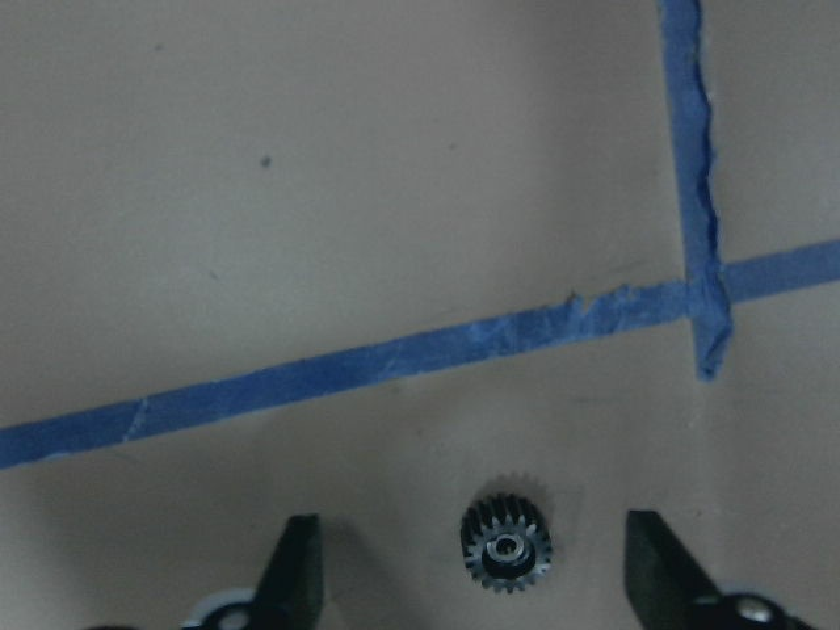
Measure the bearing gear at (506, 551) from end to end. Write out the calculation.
Actual size: about 2.3 cm
Edges: (495, 496), (515, 588)
Size in the image = sqrt((515 - 495)^2 + (588 - 496)^2) = 94 px
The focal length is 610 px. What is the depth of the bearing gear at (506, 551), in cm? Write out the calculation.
Distance = focal length * actual size / size in the image = 610 * 2.3 / 94 = 14.9 cm
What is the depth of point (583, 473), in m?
0.154
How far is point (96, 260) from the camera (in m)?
0.137
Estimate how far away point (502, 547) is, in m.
0.153
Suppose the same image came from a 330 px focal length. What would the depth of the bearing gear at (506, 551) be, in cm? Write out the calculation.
Distance = focal length * actual size / size in the image = 330 * 2.3 / 94 = 8.1 cm
